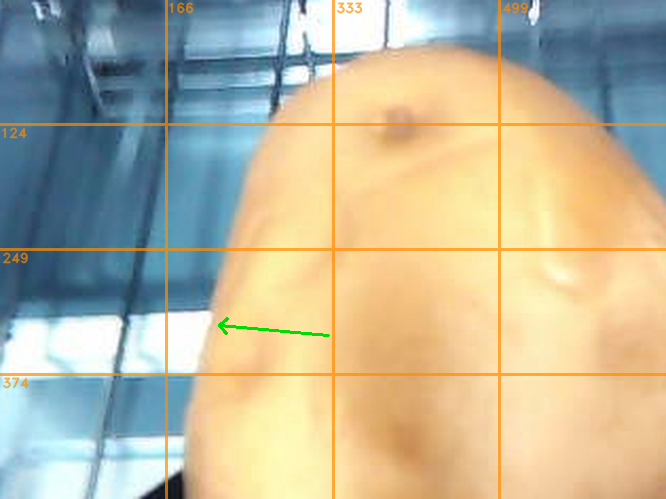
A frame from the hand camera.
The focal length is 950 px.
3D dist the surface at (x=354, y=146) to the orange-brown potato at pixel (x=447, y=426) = 3 cm
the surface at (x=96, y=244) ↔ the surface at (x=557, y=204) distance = 19 cm
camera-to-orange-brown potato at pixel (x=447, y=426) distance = 8 cm
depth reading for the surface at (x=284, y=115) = 10 cm
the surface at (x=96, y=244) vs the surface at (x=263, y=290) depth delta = 16 cm
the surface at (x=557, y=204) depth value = 9 cm
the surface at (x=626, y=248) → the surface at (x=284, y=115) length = 4 cm
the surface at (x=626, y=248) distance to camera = 9 cm
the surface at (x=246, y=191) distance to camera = 10 cm
